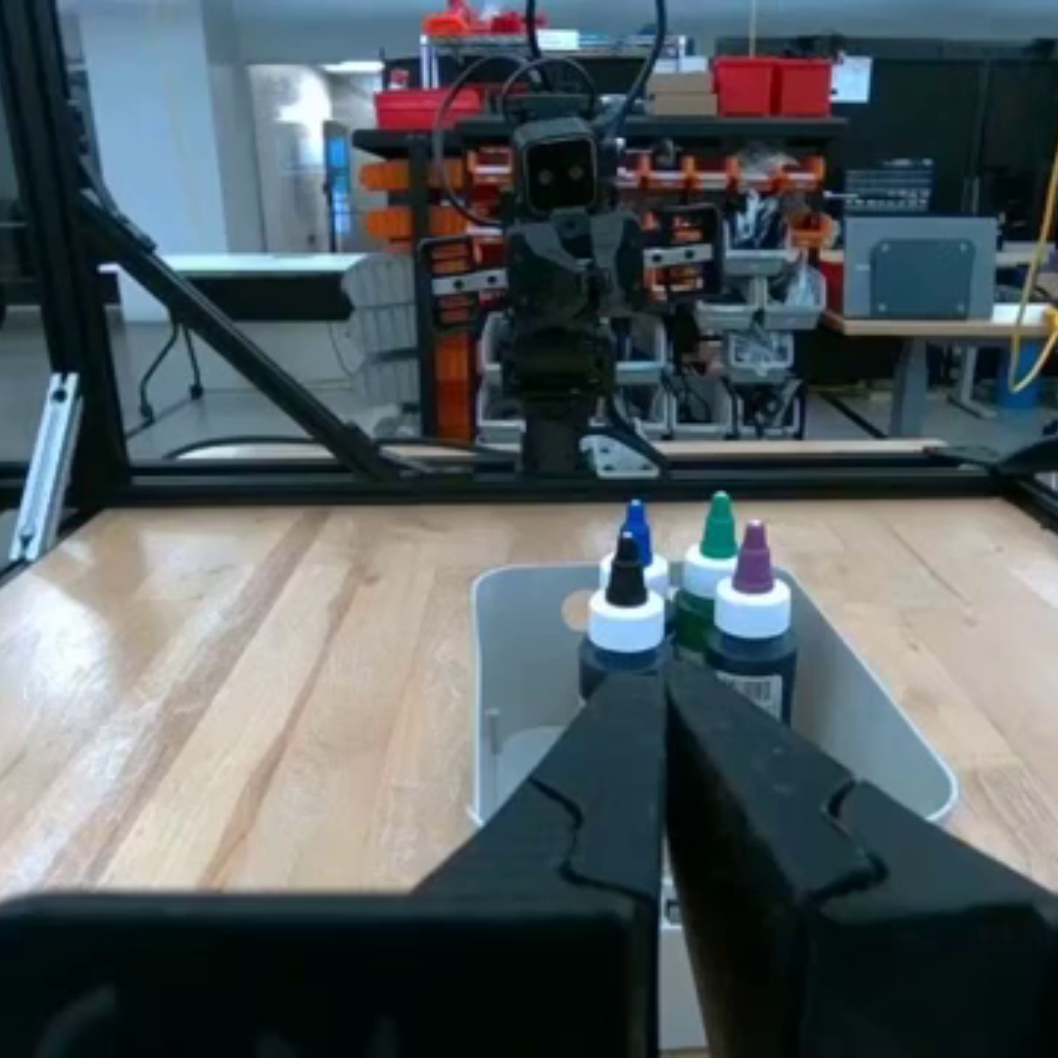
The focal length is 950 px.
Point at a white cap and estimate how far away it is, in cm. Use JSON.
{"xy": [753, 615], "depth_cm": 34.8}
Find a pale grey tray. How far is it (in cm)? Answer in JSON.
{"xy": [844, 715], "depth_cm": 34.2}
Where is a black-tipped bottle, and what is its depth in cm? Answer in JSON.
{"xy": [624, 648], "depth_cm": 34.3}
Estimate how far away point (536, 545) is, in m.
0.677
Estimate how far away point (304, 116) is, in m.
4.453
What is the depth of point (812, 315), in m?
2.235
